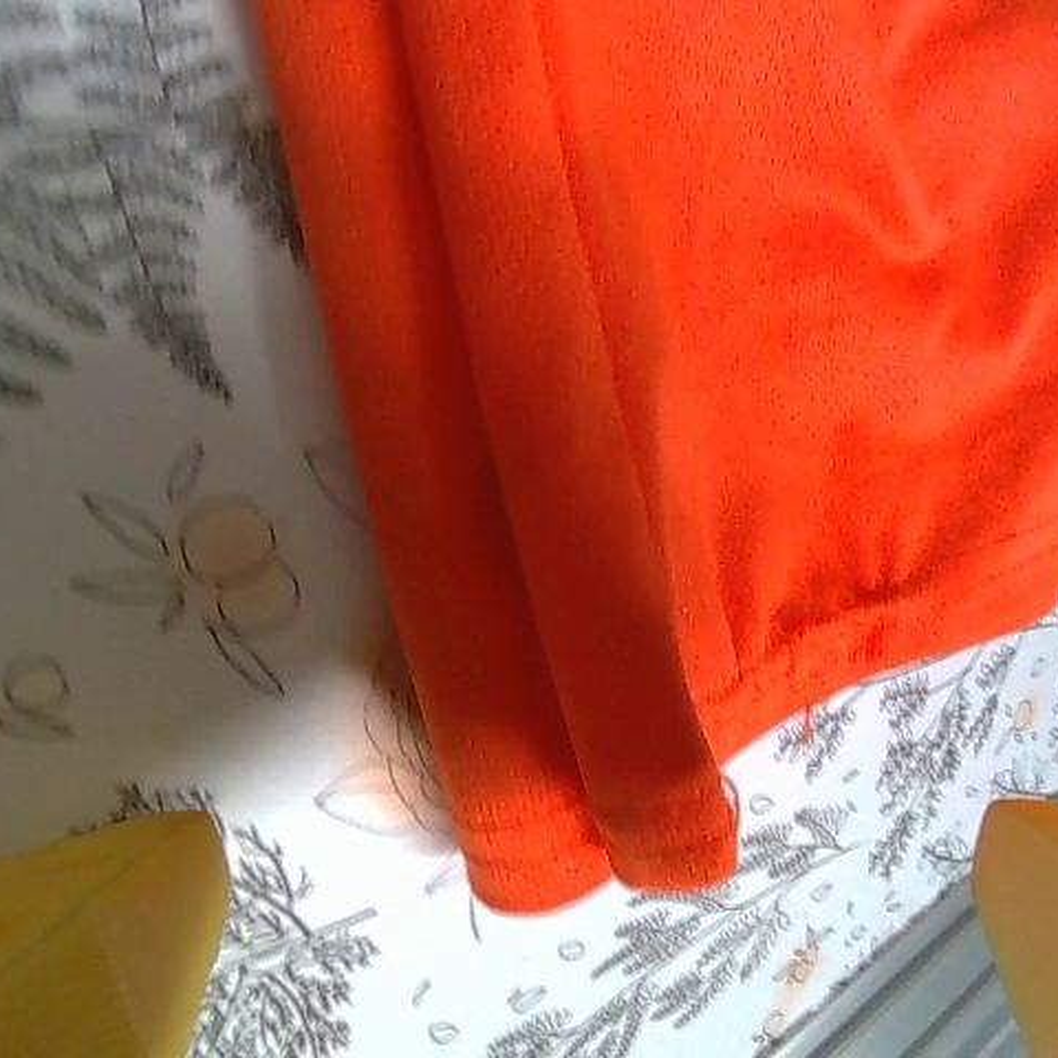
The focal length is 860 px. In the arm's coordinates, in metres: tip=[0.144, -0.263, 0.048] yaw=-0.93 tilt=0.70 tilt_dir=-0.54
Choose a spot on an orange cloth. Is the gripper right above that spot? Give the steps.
Orange cloth: pixel (715, 292)
Going straight down, the gripper lands at: (502, 776)
Offset right in the picture: about 0.045 m
Offset up in the picture: about 0.061 m
Picture right, in the arm's axes = (cos(yaw), sin(yaw)) = (cos(-0.93), sin(-0.93)) = (0.598, -0.802)
Picture up, in the arm's axes = (-sin(yaw), cos(yaw)) = (0.802, 0.598)
Move = offset right * picture right + offset up * picture up = 0.045 * (0.598, -0.802) + 0.061 * (0.802, 0.598) = (0.076, 0.000) m
Goal = tip + move = (0.144, -0.263) + (0.076, 0.000) = (0.220, -0.263) m
Length of the move = sqrt(0.076^2 + 0.000^2) = 0.076 m
Lined up (within 0.02 m)? 0.076 >= 0.02, so no
